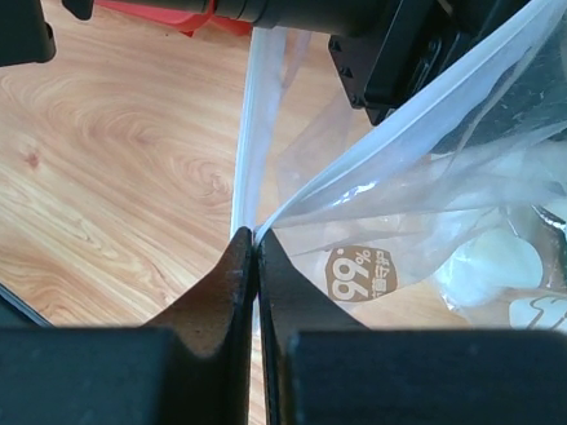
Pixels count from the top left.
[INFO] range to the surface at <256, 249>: 0.129 metres
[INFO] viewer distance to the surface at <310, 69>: 0.316 metres
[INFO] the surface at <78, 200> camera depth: 0.407 metres
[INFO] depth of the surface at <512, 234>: 0.259 metres
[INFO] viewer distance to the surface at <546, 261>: 0.256 metres
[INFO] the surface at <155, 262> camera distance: 0.369 metres
